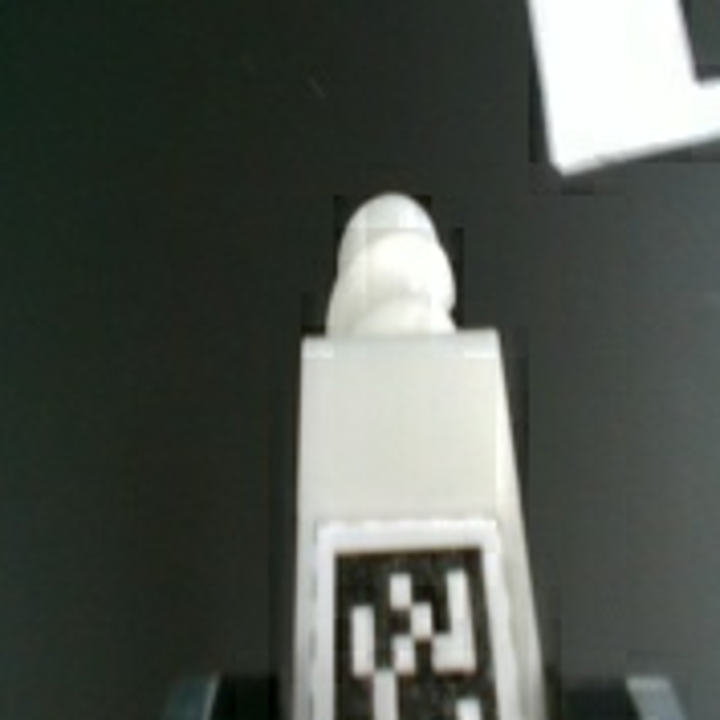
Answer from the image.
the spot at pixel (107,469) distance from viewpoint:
20.5 centimetres.
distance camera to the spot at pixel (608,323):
21.4 centimetres.
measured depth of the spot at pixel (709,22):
23.6 centimetres.
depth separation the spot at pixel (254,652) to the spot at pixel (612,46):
3.8 centimetres.
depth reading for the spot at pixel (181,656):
19.4 centimetres.
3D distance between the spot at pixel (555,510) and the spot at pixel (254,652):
9.7 centimetres.
